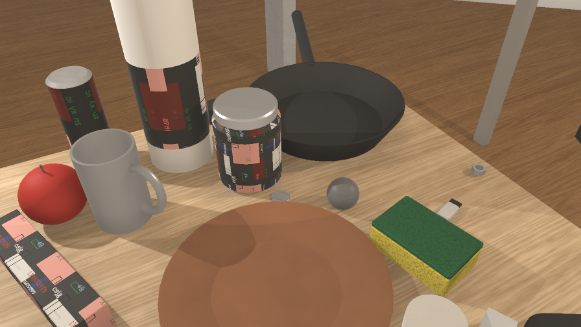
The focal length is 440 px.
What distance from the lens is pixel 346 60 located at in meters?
2.752

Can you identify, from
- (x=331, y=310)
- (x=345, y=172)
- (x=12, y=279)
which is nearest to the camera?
(x=331, y=310)

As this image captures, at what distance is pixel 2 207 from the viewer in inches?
21.62

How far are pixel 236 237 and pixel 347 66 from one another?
1.263ft

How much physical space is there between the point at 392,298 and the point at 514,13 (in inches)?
65.03

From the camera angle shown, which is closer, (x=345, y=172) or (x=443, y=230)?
(x=443, y=230)

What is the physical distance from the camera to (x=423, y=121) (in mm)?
694

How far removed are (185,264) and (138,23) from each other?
0.259 metres

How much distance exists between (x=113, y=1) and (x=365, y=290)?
39.6cm

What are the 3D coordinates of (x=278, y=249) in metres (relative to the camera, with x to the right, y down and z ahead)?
(-0.013, 0.095, 0.491)

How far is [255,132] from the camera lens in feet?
1.663

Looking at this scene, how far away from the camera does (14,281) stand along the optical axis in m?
0.464

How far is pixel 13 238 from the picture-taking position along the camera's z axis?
461 mm

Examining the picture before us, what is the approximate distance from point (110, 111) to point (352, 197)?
2075mm

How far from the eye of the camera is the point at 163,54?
49.3 cm

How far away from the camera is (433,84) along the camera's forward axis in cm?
251.8

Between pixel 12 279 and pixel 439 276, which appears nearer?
pixel 439 276

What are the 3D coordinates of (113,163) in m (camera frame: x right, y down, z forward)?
(-0.183, 0.000, 0.455)

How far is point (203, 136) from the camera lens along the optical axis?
589 mm

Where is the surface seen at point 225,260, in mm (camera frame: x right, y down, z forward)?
(-70, 105, 479)

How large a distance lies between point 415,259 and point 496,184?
0.204m

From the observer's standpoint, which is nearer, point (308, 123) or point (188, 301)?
point (188, 301)

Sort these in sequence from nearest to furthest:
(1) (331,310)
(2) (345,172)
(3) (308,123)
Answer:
(1) (331,310), (2) (345,172), (3) (308,123)
